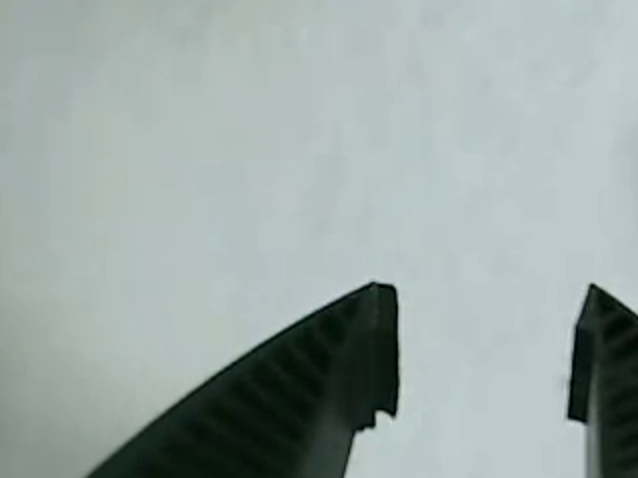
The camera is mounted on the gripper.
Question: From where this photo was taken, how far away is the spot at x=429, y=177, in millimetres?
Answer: Roughly 260 millimetres

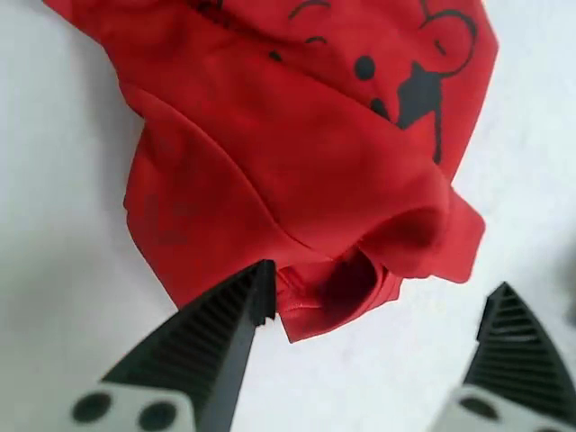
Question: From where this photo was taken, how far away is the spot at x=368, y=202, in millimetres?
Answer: Roughly 145 millimetres

